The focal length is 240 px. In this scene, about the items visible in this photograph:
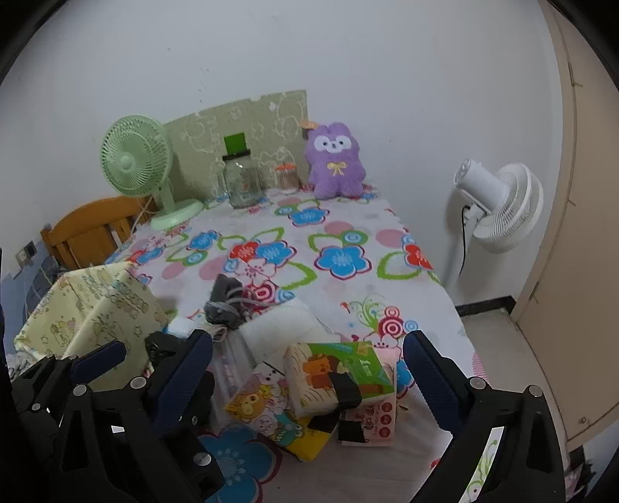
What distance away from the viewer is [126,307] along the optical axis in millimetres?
197

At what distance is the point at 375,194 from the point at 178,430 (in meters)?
0.574

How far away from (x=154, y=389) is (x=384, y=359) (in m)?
0.185

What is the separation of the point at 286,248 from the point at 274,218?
131mm

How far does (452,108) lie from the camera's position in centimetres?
50.6

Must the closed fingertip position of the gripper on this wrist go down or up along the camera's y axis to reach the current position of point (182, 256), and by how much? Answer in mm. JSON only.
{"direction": "up", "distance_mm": 53}

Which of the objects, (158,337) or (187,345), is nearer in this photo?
(187,345)

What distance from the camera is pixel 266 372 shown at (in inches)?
6.46

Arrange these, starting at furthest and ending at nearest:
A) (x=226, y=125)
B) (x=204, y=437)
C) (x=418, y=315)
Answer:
1. (x=226, y=125)
2. (x=418, y=315)
3. (x=204, y=437)

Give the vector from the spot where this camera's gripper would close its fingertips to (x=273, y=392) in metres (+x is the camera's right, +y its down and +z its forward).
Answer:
(-0.025, 0.054, 0.022)

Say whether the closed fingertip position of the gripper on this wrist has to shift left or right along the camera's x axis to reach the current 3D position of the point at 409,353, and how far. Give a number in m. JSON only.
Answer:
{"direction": "right", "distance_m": 0.050}

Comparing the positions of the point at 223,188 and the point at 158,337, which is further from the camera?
the point at 223,188

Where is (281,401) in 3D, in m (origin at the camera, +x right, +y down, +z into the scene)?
(-0.019, 0.095, 0.147)

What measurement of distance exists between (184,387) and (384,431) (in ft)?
0.482

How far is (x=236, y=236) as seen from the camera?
444mm

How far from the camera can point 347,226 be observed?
0.421 meters

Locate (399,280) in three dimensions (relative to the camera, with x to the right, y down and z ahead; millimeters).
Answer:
(117, 20, 288)

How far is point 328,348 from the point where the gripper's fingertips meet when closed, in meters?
0.050

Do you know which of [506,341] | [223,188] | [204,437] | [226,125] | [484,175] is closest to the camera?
[204,437]

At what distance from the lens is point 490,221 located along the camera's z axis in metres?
0.506

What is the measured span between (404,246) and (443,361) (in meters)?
0.295

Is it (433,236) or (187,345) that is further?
(433,236)

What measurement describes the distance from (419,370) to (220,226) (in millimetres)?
490

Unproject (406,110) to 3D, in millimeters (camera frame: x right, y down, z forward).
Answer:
(283, -441, 532)

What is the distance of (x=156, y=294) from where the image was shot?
12.67 inches

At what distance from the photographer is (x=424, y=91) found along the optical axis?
19.26 inches

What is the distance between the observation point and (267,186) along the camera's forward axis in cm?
67.8
